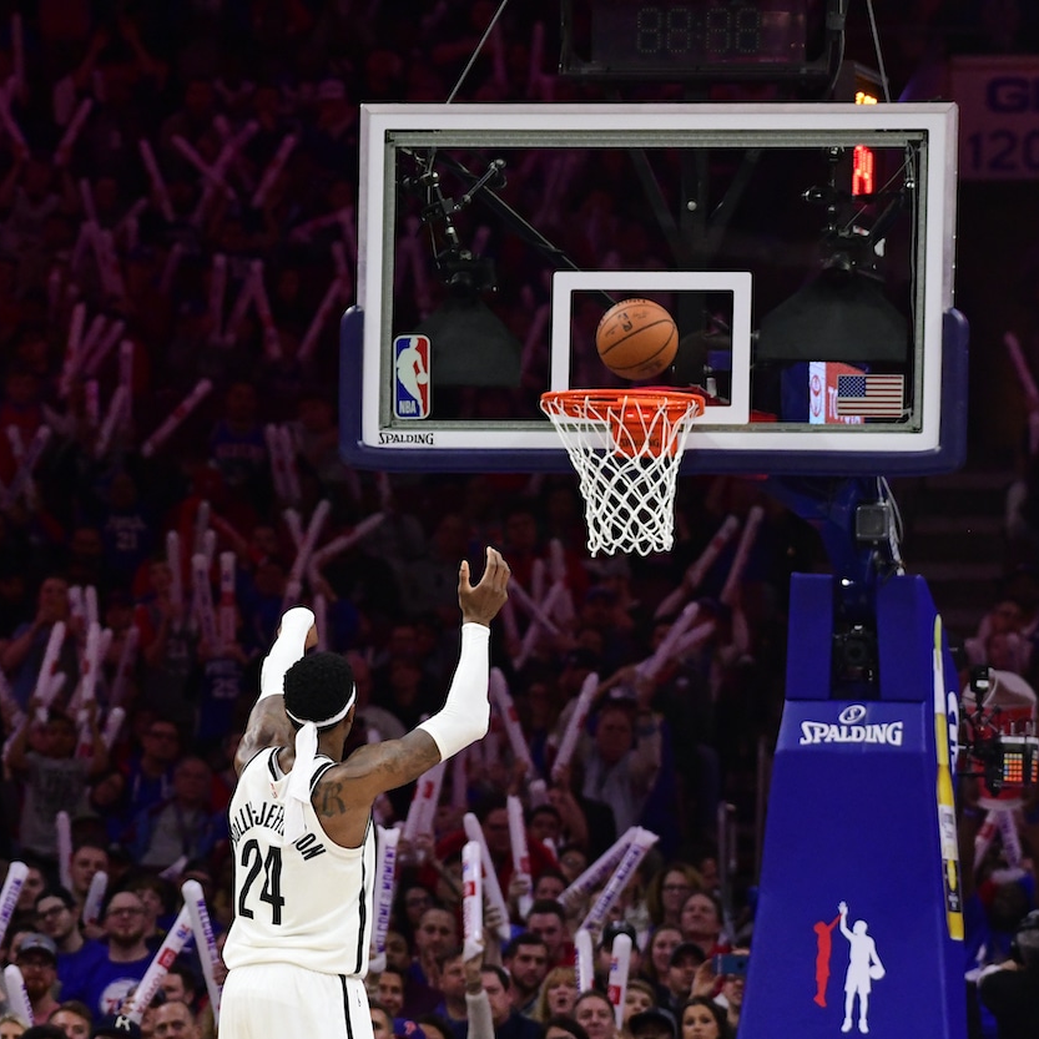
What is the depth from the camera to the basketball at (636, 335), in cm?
1607.8
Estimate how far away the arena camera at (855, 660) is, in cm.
1740.6
